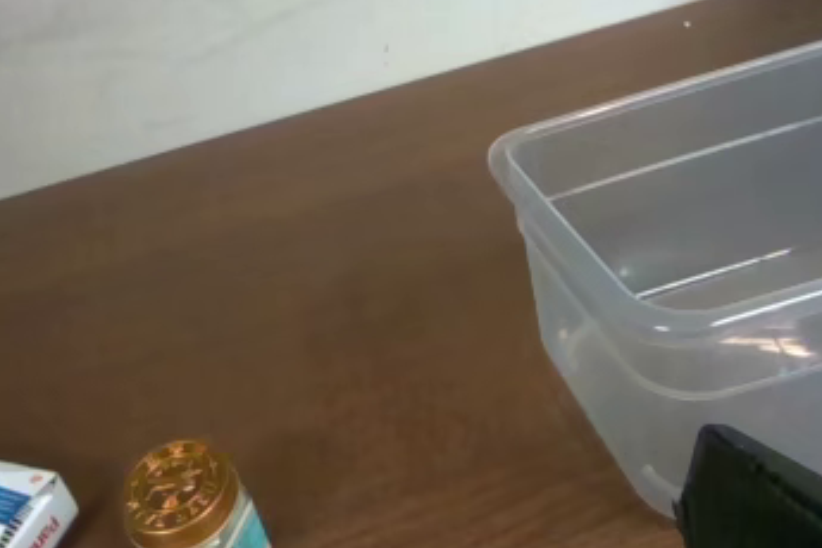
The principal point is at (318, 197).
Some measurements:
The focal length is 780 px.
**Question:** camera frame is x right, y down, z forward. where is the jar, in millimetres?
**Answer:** (-42, 103, 252)

